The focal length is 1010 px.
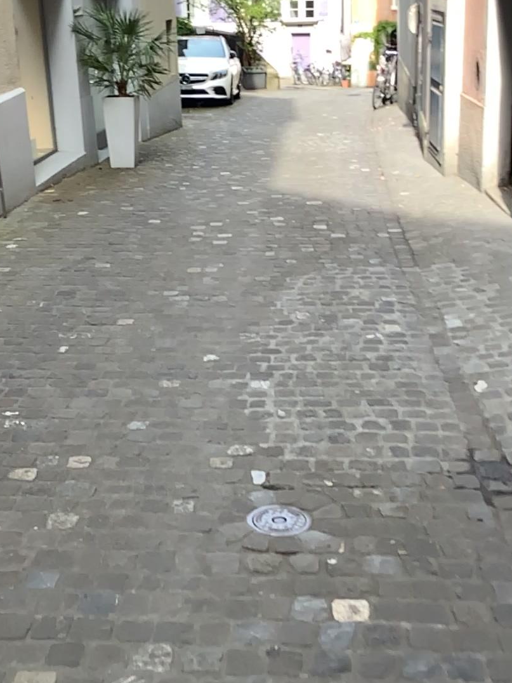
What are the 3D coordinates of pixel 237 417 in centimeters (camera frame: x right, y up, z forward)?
(-7, -28, 376)

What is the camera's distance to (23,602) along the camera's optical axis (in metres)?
2.61

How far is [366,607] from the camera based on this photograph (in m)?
2.60

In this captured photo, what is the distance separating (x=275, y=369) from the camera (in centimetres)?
422

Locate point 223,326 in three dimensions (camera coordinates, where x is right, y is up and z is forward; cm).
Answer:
(-15, 7, 474)

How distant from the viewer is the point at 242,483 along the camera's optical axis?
3.25m

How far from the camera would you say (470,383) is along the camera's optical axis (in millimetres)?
4004

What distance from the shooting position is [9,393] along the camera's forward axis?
13.1 ft

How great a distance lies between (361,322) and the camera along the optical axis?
4.79m

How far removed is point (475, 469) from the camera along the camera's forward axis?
331 centimetres

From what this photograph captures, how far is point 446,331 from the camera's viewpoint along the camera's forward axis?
4.62 meters

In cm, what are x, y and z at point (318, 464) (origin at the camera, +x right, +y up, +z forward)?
(21, -40, 338)
